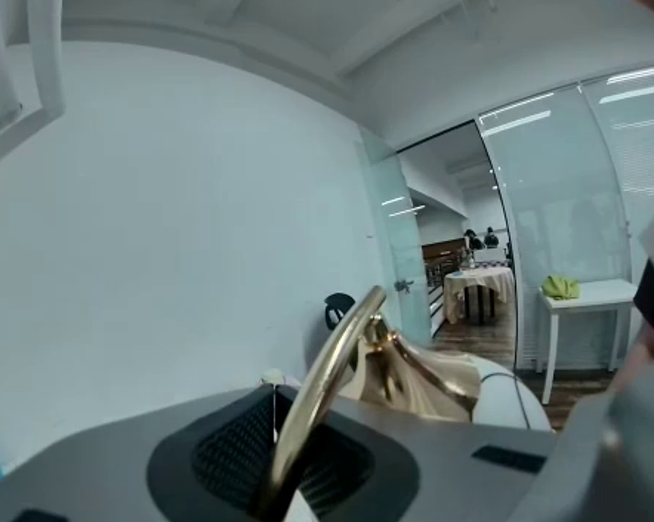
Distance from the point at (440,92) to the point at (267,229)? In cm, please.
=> It's about 234.9 cm.
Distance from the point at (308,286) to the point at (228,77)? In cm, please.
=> It's about 127.6 cm.
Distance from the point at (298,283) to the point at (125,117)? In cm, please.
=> It's about 109.7 cm.
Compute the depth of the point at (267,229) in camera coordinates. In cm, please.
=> Somewhere near 102.4 cm.
